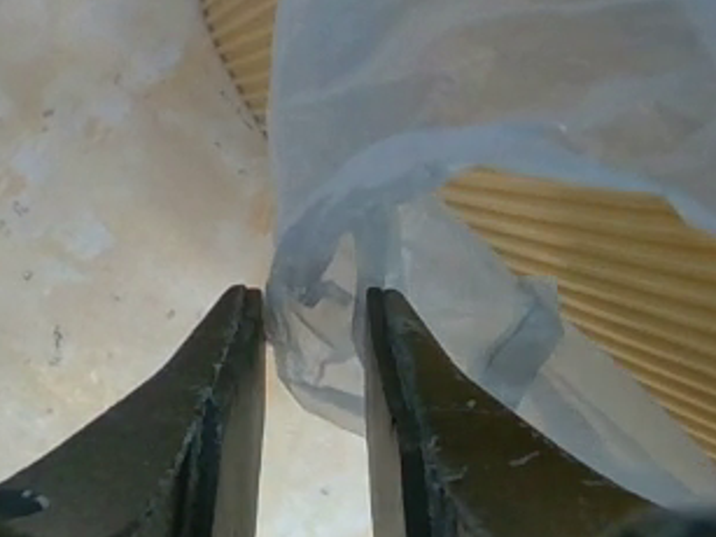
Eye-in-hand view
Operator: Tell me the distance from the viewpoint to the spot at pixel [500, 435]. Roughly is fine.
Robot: 10 cm.
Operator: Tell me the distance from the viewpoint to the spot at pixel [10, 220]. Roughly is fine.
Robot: 28 cm.
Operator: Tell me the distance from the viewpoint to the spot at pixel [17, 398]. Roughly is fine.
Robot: 29 cm.
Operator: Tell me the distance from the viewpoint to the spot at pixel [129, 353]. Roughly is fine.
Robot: 30 cm.
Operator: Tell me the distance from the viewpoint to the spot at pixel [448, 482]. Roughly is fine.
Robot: 9 cm.
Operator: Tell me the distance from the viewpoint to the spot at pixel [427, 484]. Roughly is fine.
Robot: 10 cm.
